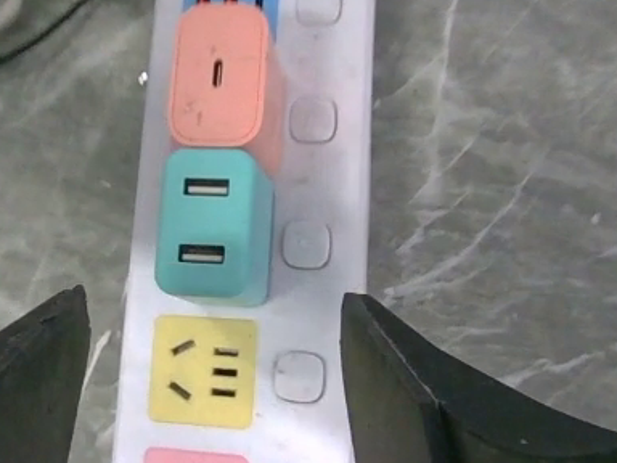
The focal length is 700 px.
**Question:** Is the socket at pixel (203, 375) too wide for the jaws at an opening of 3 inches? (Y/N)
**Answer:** N

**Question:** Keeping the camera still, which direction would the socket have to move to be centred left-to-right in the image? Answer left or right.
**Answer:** Right

